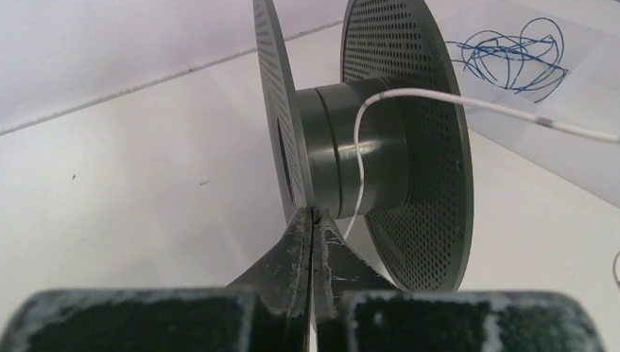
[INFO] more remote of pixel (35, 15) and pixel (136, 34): pixel (136, 34)
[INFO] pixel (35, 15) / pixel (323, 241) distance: 433 millimeters
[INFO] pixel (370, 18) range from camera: 206 millimeters
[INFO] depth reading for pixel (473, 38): 497 millimeters
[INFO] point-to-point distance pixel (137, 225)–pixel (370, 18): 251 millimeters
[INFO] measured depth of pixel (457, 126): 152 millimeters
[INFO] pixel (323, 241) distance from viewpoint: 110 millimeters
